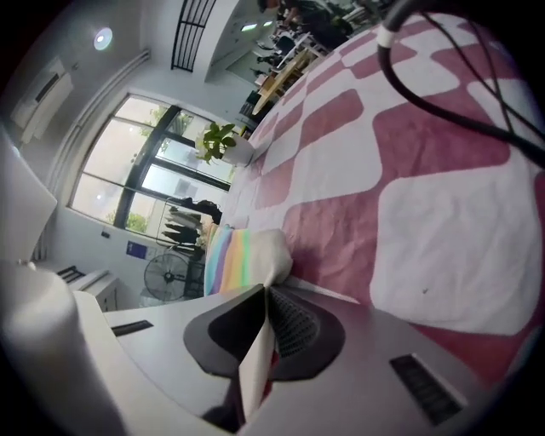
Measure how far point [273, 204] and point [226, 121] are from each other.
A: 779.3 centimetres
B: 423.4 centimetres
B
Tell me the distance between point [300, 246] and point [297, 178].
A: 12.0 centimetres
B: 6.9 centimetres
B
Give an estimate of the distance between point [203, 172] and point [193, 183].
A: 18.9 centimetres
B: 4.7 centimetres
C: 9.4 centimetres
D: 37.9 centimetres
D
